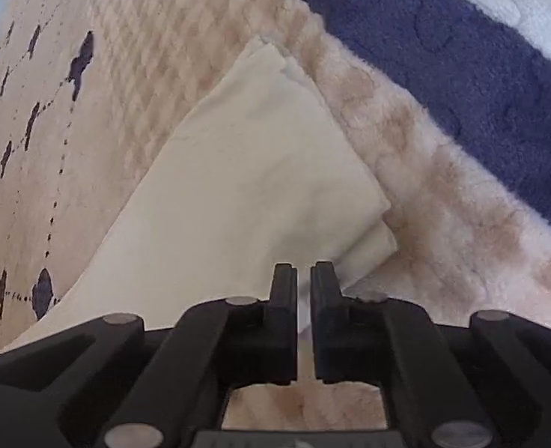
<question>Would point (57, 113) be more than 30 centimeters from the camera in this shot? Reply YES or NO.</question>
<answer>YES</answer>
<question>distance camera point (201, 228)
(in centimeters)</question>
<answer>Roughly 23.1 centimeters from the viewpoint.</answer>
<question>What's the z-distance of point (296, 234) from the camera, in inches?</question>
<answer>Estimated at 7.2 inches.</answer>
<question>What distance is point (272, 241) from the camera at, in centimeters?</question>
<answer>The camera is 19.3 centimeters from point (272, 241).</answer>
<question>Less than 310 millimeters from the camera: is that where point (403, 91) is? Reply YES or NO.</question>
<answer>YES</answer>
